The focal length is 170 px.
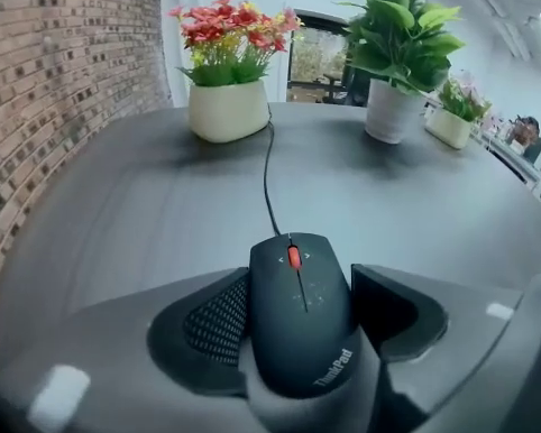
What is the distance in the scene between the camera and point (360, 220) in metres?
0.157

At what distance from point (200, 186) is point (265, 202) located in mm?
78

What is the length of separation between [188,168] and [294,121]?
22.2 centimetres

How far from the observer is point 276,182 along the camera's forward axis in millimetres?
192

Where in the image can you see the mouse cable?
(265, 181)

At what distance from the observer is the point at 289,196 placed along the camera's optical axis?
17.8 cm

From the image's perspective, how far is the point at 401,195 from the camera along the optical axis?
0.175 metres

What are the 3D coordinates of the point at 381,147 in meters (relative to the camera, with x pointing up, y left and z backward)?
(0.123, -0.201, -0.249)

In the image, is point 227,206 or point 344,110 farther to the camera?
point 344,110

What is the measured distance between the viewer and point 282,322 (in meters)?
0.074

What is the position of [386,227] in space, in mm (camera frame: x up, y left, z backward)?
(-15, -118, -149)

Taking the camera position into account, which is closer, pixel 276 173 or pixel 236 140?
pixel 276 173

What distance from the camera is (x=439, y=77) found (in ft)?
0.424

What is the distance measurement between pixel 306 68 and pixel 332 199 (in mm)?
2646

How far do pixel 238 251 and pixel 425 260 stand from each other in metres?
0.174

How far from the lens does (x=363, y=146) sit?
247mm

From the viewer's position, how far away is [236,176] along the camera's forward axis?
197 mm

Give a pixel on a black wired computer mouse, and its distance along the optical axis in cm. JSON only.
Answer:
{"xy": [303, 325], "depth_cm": 7.1}

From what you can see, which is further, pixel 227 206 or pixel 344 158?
pixel 344 158
